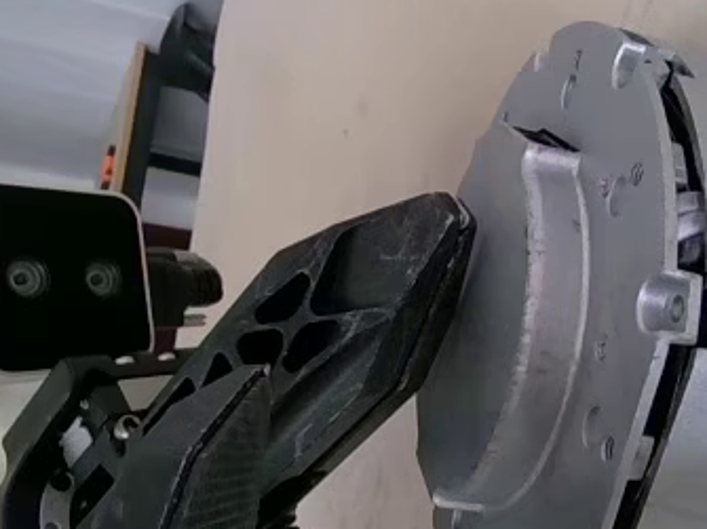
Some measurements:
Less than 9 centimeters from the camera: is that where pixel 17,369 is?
No.
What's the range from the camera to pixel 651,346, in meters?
Depth: 0.081 meters.
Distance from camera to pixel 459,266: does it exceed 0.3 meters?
No.
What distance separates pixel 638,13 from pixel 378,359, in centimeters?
It comes to 9.6 centimeters.
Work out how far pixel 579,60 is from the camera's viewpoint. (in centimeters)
Roughly 10.9 centimeters.
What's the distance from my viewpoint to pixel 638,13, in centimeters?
Estimated at 16.5 centimeters.
